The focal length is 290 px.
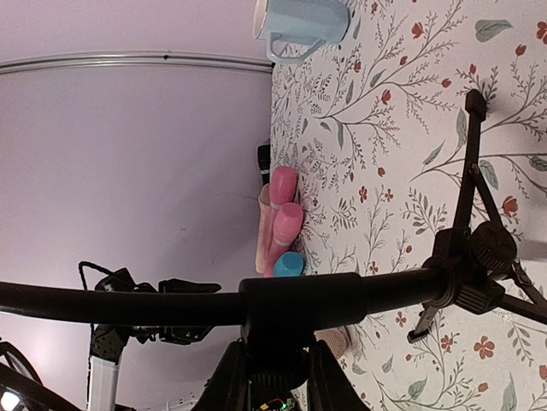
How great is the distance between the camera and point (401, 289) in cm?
9.7

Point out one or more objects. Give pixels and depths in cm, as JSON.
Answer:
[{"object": "pole", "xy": [298, 300], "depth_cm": 8.4}, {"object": "tripod legs", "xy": [468, 257], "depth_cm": 10.6}]

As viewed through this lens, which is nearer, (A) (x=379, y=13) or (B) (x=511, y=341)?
(B) (x=511, y=341)

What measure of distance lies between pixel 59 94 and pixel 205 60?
413mm

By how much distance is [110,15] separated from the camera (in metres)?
0.453

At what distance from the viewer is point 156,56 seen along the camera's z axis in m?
0.643

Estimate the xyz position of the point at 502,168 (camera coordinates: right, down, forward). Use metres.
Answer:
(0.141, -0.022, 0.141)

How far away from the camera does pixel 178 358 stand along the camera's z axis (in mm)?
687

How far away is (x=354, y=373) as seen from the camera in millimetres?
294

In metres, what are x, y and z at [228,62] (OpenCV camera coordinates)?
(-0.121, -0.370, 0.699)

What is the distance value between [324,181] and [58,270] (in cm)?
69.8

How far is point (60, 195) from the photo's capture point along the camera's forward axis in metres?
0.606

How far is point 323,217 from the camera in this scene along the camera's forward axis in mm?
399

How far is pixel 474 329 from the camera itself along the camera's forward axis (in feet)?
0.501

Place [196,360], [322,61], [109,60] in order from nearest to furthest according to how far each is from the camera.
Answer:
[322,61]
[109,60]
[196,360]

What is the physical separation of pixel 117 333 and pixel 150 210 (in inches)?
13.03

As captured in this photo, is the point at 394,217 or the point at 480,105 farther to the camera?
the point at 394,217

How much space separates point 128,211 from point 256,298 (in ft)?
2.227
